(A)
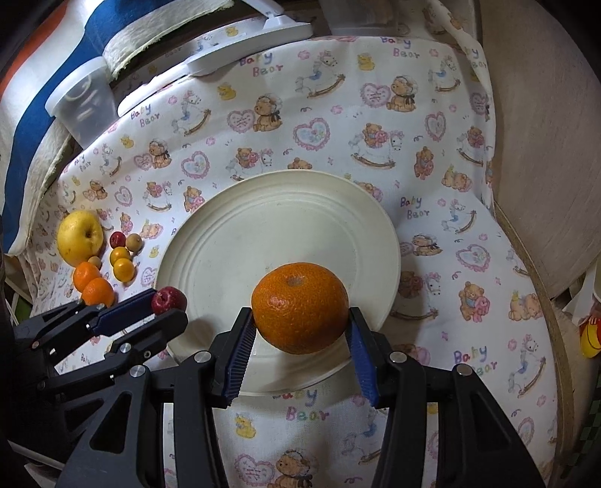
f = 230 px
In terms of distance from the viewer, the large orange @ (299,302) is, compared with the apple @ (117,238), closer.
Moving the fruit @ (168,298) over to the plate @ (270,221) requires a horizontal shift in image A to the right.
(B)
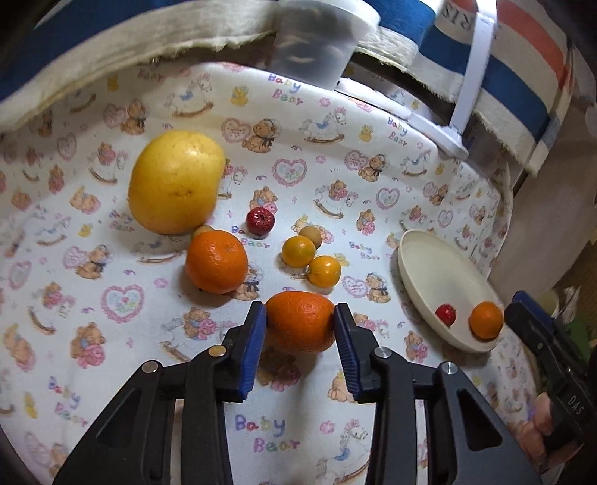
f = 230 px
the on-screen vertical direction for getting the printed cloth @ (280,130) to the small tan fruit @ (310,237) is down
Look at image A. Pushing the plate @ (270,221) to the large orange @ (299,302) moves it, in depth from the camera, closer
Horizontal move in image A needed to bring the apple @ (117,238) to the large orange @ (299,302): right.
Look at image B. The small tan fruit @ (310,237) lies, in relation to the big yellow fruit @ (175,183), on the right side of it in the image.
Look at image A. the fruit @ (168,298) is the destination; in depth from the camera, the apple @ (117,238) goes closer
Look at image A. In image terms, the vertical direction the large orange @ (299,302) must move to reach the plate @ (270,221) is up.
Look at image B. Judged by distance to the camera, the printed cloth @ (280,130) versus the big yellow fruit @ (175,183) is farther.
